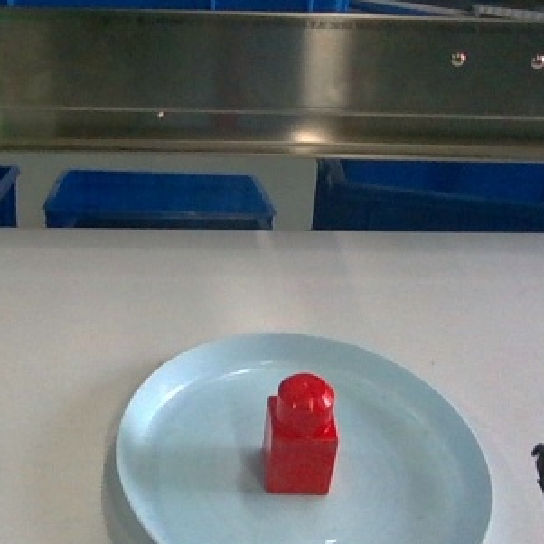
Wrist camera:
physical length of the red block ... 61 millimetres
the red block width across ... 33 millimetres
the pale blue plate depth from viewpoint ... 342 millimetres
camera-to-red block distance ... 335 millimetres
